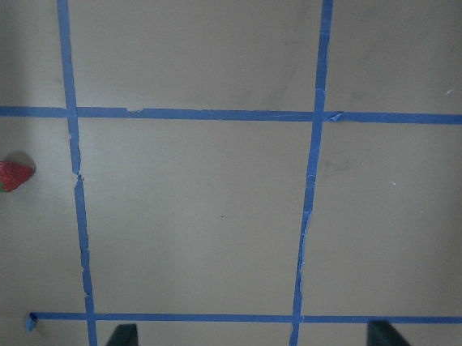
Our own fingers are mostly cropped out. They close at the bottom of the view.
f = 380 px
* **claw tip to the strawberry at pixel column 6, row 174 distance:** 30.8 cm.
